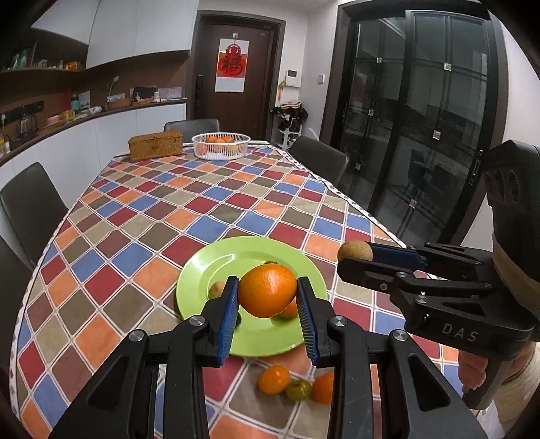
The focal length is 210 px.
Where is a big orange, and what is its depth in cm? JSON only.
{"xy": [267, 288], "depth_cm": 10.3}
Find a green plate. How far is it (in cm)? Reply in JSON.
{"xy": [231, 256], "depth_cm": 34.7}
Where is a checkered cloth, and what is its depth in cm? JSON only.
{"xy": [107, 272], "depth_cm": 28.4}
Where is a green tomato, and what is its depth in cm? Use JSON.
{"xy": [299, 389], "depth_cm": 17.1}
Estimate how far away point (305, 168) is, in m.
0.823
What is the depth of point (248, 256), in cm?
35.6
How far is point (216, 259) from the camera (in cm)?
33.3
